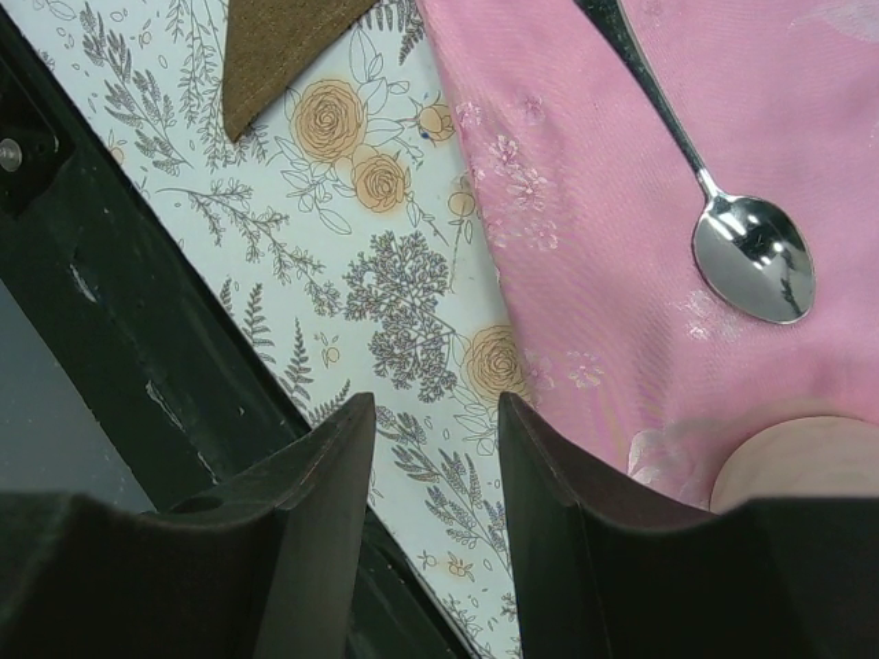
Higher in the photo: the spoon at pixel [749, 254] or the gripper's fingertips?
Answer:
the spoon at pixel [749, 254]
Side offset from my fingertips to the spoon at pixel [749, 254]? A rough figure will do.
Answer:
right by 12 centimetres
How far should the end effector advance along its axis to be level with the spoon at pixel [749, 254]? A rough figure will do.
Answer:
7 centimetres
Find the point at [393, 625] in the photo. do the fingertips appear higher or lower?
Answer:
higher
